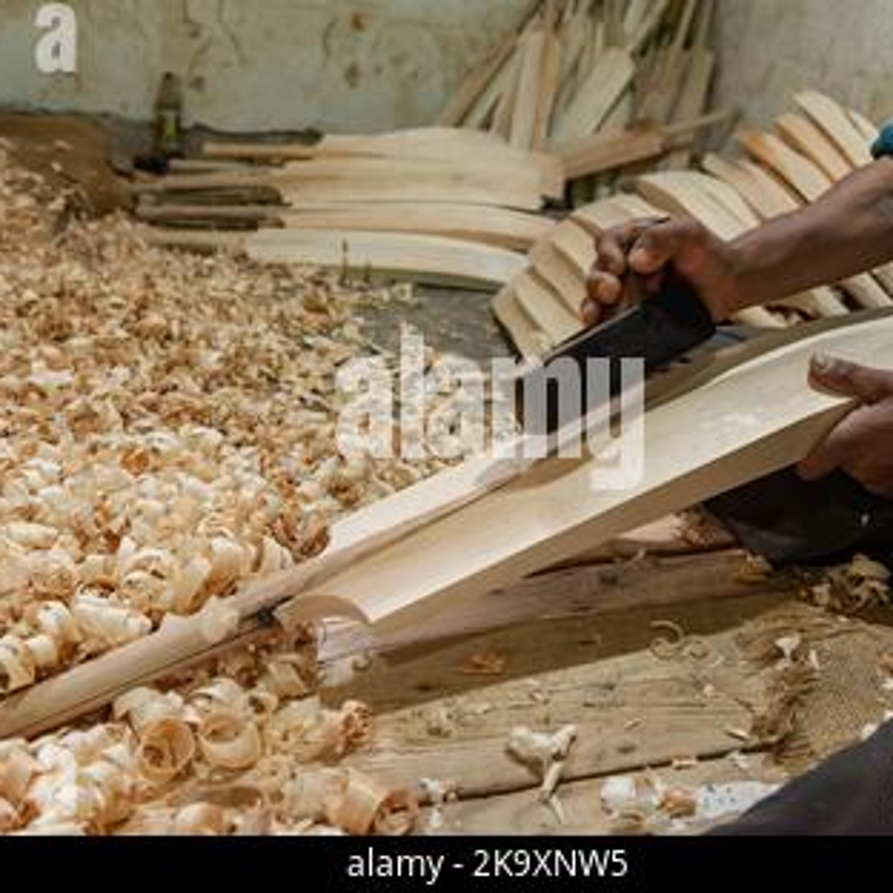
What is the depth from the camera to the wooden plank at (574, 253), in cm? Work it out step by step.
Edges: (552, 228), (591, 270)
Actual span across the view ≈ 15.9 cm
Span in the image = √((591 − 552)² + (270 − 228)²) = 57 px
Focal length ≈ 1170 px
Depth = focal length × actual span ÷ span in the image = 1170 × 15.9 ÷ 57 = 326.4 cm
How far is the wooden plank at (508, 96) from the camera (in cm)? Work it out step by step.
Edges: (522, 49), (500, 137)
Actual span across the view ≈ 36.1 cm
Span in the image = √((522 − 500)² + (137 − 49)²) = 91 px
Depth = focal length × actual span ÷ span in the image = 1170 × 36.1 ÷ 91 = 464.1 cm
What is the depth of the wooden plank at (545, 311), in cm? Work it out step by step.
Edges: (517, 274), (567, 337)
Actual span across the view ≈ 21.9 cm
Span in the image = √((567 − 517)² + (337 − 274)²) = 80 px
Depth = focal length × actual span ÷ span in the image = 1170 × 21.9 ÷ 80 = 320.3 cm
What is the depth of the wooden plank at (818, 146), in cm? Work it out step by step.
Edges: (778, 115), (847, 174)
Actual span across the view ≈ 25.0 cm
Span in the image = √((847 − 778)² + (174 − 115)²) = 91 px
Depth = focal length × actual span ÷ span in the image = 1170 × 25.0 ÷ 91 = 321.4 cm
